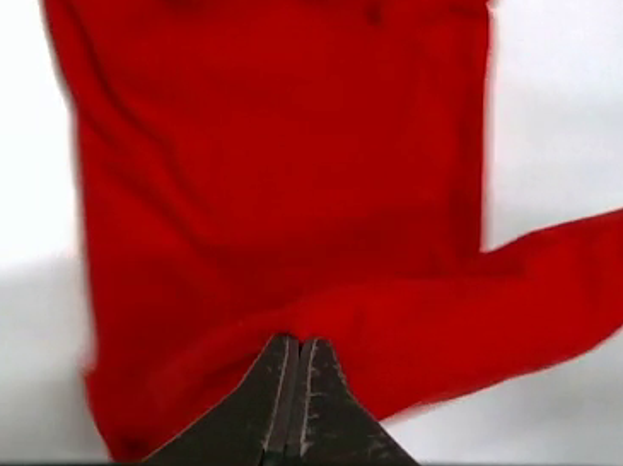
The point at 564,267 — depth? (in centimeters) 22.2 cm
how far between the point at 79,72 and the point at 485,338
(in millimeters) 189 mm
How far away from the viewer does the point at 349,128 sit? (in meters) 0.344 m
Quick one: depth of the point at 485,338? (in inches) 8.1 in
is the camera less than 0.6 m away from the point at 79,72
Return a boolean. true
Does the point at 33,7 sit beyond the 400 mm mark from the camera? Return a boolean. false
